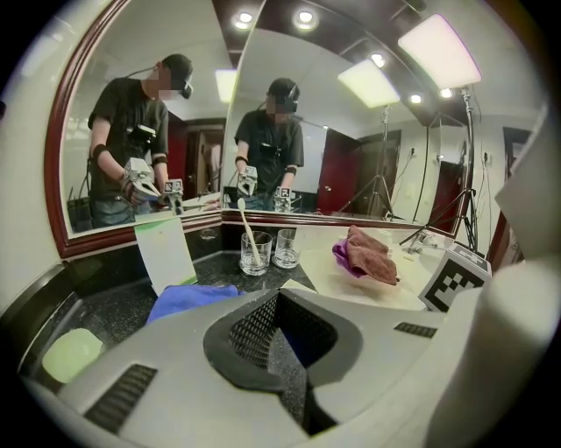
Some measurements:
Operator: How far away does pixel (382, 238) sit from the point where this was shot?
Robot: approximately 47.1 cm
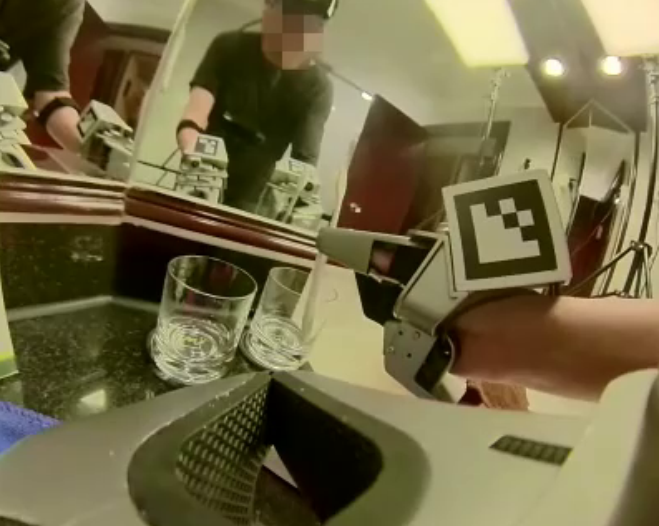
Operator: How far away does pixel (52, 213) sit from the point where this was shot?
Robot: approximately 12.4 cm
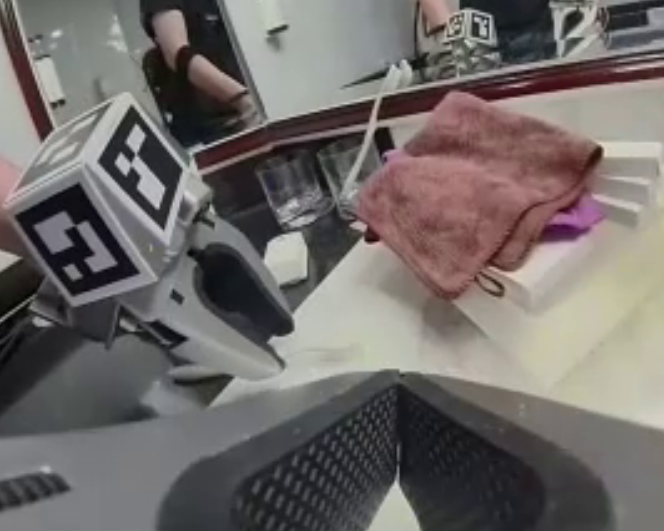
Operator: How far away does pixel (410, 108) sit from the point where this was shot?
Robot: approximately 43.3 cm
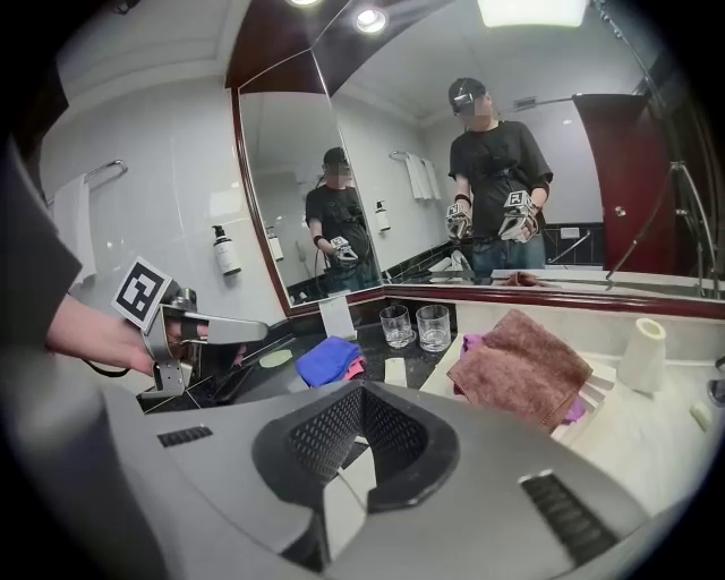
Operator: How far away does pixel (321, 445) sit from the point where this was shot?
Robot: approximately 6.5 cm
